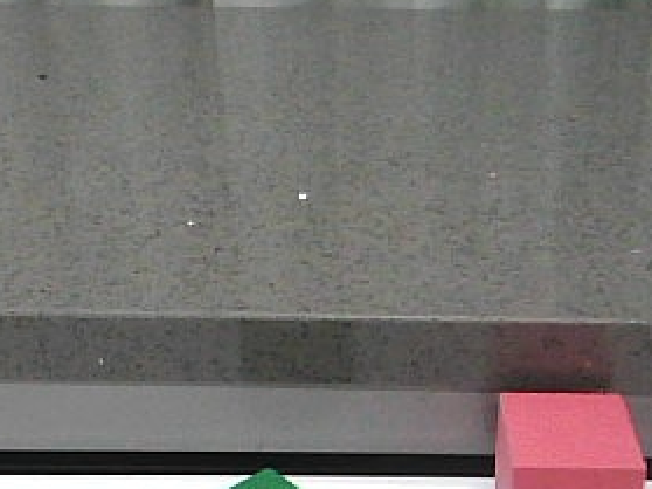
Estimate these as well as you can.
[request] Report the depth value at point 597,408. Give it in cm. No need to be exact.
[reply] About 55 centimeters.
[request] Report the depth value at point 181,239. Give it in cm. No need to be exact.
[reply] About 65 centimeters.
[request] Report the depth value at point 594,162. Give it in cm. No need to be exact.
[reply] About 75 centimeters.
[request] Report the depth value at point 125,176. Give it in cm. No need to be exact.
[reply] About 73 centimeters.
